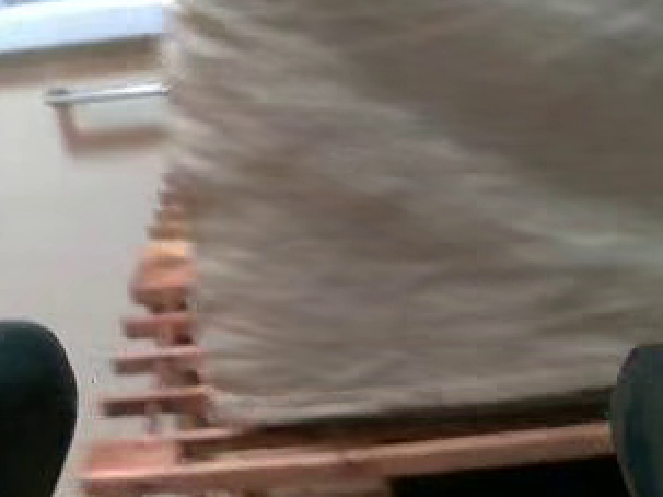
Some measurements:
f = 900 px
How far from the camera would you say pixel (167, 316) is, in m? Answer: 0.648
Roughly how far is pixel (167, 316) from pixel (434, 158) in the actual scene, in m? Answer: 0.318
camera to pixel (33, 90) distance pls
In m, please. Answer: 0.868
What's the z-distance of pixel (250, 388) from the camera, in m? Answer: 0.457
How far is pixel (202, 180) from pixel (250, 388), in m? Answer: 0.118
How far off is pixel (202, 180) from whoever took this picture, in m? Answer: 0.401
Pick the farther one: pixel (434, 158) or pixel (106, 408). Answer: pixel (106, 408)
the camera and pixel (567, 178) less than 0.3 m apart? Answer: No.
